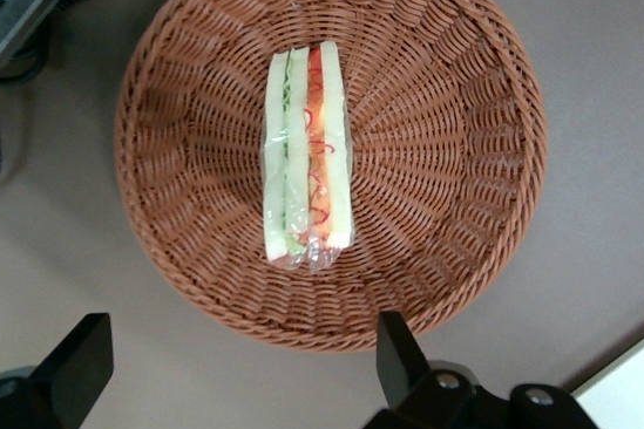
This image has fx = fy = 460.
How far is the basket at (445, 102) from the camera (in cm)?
30.9
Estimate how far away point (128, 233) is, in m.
0.394
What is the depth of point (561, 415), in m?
0.092
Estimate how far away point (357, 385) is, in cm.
41.4
